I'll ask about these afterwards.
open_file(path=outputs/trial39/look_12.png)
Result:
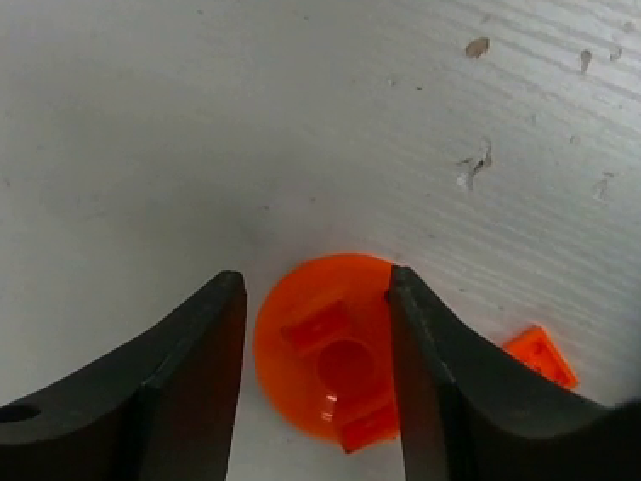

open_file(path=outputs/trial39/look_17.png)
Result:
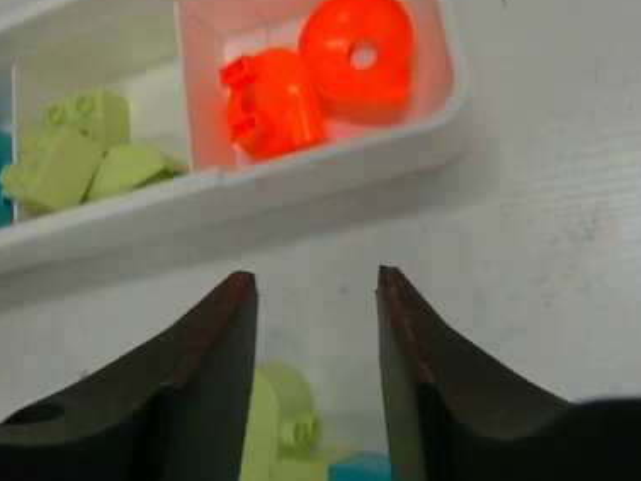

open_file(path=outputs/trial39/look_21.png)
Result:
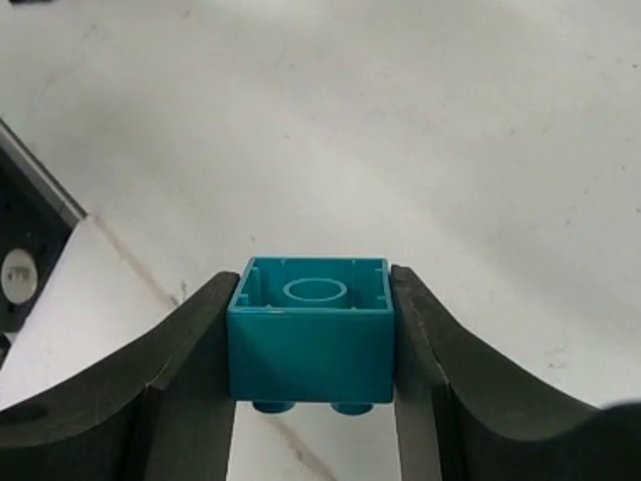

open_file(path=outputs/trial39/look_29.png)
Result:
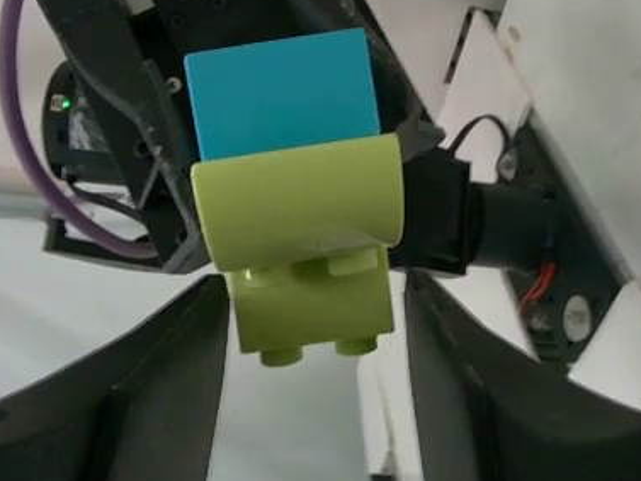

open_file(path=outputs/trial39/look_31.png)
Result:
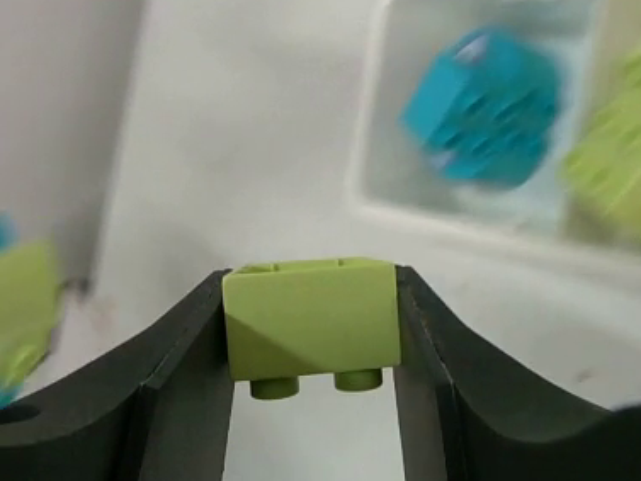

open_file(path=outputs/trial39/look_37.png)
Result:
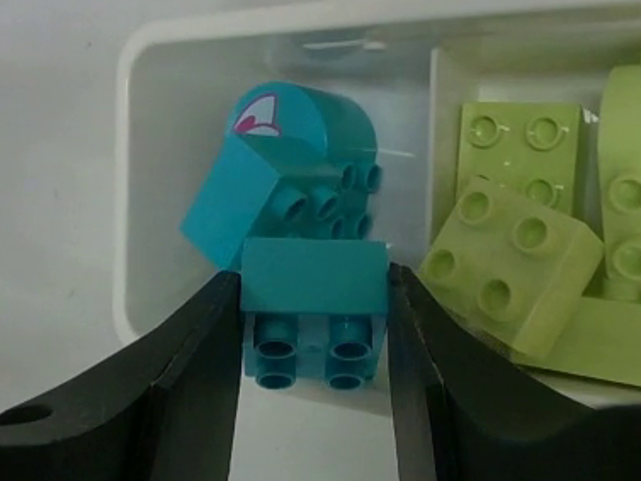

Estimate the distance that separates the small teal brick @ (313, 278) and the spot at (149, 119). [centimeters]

approximately 9.0 cm

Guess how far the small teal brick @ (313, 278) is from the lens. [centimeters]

approximately 13.8 cm

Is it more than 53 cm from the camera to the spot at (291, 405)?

no

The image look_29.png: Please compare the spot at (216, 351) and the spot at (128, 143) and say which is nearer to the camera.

the spot at (216, 351)

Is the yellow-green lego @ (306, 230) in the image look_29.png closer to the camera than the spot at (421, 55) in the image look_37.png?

yes

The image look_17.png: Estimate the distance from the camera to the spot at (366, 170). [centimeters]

approximately 24.1 cm

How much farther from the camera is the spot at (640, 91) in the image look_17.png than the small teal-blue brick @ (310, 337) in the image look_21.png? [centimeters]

11.0 cm

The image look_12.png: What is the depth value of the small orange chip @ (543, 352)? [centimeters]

approximately 15.7 cm

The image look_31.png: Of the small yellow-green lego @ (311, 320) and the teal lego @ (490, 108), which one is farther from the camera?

the teal lego

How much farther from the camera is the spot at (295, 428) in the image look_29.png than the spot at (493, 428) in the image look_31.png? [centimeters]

113.9 cm

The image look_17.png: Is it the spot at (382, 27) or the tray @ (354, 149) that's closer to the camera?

the tray @ (354, 149)

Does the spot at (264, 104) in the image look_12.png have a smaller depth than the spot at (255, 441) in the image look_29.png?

yes

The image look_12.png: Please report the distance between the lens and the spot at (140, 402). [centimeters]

approximately 8.1 cm

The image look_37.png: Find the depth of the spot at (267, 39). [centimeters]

approximately 17.9 cm

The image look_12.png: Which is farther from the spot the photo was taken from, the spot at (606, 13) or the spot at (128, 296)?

the spot at (128, 296)

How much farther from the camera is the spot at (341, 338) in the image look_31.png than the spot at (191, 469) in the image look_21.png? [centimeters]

3.0 cm

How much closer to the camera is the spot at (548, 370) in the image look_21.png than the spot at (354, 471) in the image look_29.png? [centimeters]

105.4 cm

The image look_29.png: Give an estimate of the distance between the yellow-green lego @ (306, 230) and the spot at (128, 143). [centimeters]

approximately 9.6 cm

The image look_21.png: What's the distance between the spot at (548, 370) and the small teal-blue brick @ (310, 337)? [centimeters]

approximately 13.6 cm

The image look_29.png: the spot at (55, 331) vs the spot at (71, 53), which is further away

the spot at (55, 331)

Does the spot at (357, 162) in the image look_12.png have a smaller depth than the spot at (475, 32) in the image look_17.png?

yes

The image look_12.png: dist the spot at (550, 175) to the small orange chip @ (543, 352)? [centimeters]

approximately 4.1 cm

